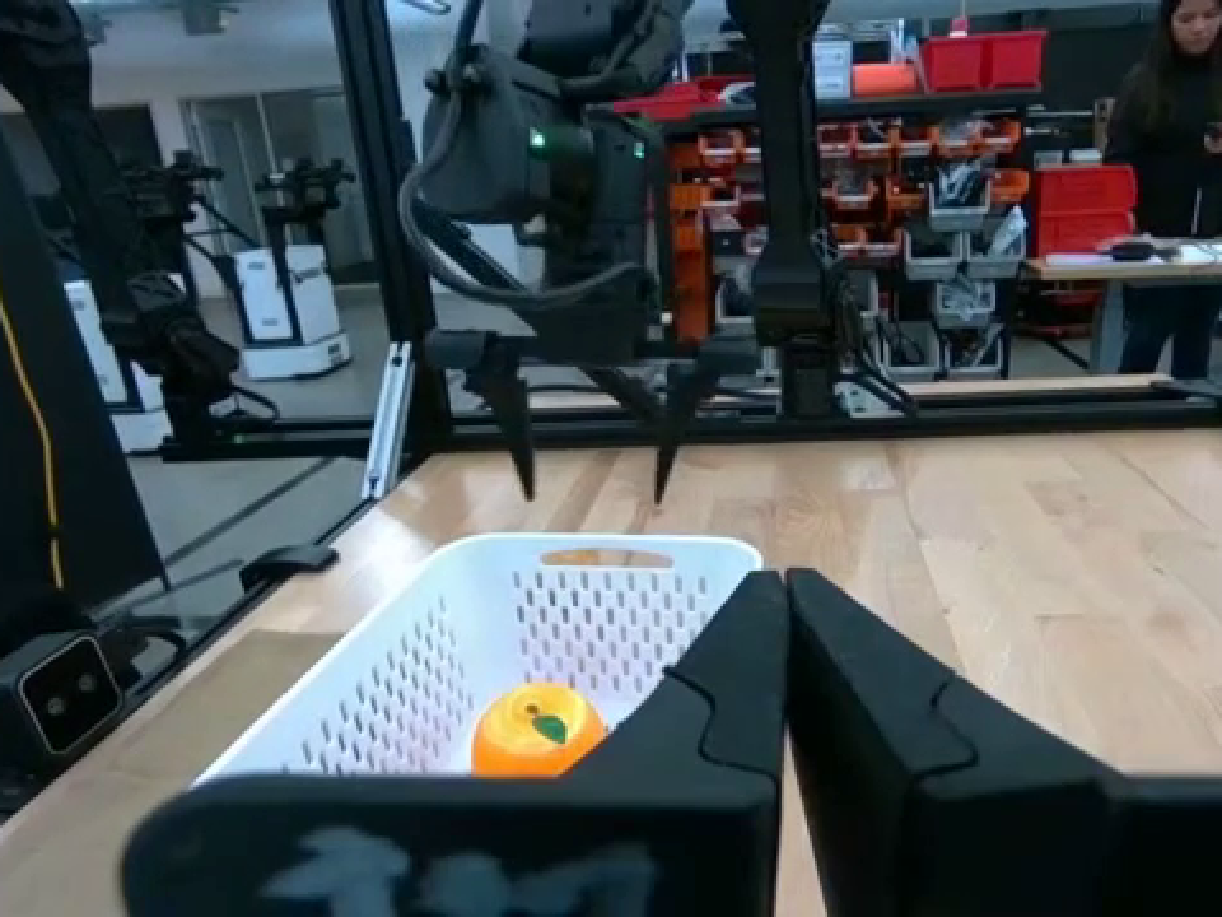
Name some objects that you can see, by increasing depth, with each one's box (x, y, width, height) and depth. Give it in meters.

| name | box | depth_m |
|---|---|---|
| orange toy fruit | [471, 683, 135, 94] | 0.303 |
| white plastic basket | [196, 535, 565, 250] | 0.331 |
| red plastic bin | [985, 31, 61, 58] | 1.998 |
| red plastic bin | [922, 36, 68, 58] | 2.011 |
| orange storage bin | [990, 168, 41, 38] | 2.110 |
| orange storage bin | [886, 181, 41, 33] | 2.128 |
| red plastic bin | [1034, 166, 104, 51] | 2.237 |
| red plastic bin | [1034, 211, 101, 46] | 2.256 |

